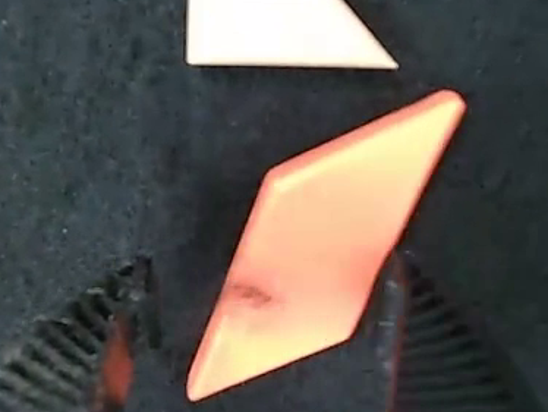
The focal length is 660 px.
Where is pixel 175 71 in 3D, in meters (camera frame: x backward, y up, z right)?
(-0.121, 0.025, -0.018)

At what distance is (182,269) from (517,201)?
0.218ft

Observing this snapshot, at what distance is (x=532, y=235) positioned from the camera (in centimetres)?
13.7

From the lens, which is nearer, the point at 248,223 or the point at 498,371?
the point at 498,371

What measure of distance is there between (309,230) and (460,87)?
0.038 m

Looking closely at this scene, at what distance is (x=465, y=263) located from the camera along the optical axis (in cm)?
13.8

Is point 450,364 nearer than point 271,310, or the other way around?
point 450,364

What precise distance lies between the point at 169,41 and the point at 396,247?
5.9 centimetres

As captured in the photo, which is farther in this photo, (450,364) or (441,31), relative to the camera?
(441,31)

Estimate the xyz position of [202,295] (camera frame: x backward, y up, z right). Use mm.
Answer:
(-137, -18, -15)

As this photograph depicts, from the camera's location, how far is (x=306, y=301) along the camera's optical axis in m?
0.132

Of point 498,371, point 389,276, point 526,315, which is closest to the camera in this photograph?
point 498,371

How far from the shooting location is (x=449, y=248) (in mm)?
136

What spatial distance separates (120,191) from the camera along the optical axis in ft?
0.420

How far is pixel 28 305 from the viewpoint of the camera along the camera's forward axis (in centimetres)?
13.5

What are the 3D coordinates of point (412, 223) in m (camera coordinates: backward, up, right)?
(-0.134, -0.003, 0.027)

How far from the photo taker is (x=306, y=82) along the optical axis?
12.4cm

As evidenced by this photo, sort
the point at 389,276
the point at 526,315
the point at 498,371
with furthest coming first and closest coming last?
the point at 526,315 > the point at 389,276 > the point at 498,371

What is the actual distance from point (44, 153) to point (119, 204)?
1.8cm

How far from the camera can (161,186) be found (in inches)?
5.05

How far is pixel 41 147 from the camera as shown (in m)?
0.124

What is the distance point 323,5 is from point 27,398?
3.01 inches

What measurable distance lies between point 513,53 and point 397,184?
31mm
